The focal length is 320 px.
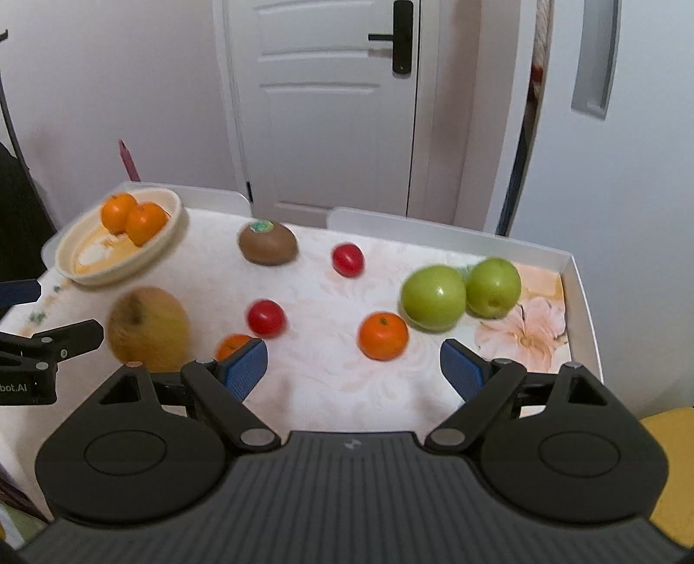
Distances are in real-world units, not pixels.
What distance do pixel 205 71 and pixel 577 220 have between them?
4.283 ft

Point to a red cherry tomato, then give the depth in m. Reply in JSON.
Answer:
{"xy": [348, 259], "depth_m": 0.300}

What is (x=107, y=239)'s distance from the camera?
0.355 meters

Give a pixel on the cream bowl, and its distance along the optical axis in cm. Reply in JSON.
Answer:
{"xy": [169, 232], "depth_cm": 33.9}

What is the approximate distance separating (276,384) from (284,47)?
118.3cm

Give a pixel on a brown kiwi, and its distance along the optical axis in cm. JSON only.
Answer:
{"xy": [268, 243], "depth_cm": 30.6}

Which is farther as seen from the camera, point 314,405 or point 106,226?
point 106,226

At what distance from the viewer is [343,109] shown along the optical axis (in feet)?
3.519

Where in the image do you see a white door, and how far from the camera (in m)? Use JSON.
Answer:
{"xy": [330, 109], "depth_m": 1.087}

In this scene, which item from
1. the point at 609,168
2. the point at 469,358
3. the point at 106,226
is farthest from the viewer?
the point at 106,226

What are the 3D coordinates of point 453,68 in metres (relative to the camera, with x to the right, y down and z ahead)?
(0.328, -0.649, 0.859)

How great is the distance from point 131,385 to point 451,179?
1.200 m

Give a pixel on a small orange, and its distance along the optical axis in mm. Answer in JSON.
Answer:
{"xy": [383, 336], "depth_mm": 230}

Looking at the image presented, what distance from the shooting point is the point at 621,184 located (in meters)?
0.269

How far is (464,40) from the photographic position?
0.780 meters

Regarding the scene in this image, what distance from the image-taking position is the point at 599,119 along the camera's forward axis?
238 millimetres

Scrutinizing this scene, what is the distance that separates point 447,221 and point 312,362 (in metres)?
1.126

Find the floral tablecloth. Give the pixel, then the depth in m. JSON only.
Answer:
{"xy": [312, 378], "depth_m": 0.229}

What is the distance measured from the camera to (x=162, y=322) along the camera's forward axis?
0.659 ft

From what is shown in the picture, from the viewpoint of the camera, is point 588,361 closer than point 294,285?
Yes

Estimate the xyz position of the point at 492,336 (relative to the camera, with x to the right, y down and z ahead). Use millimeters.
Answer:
(121, 56, 253)

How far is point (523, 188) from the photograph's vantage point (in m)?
0.324

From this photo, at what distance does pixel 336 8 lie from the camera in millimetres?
824
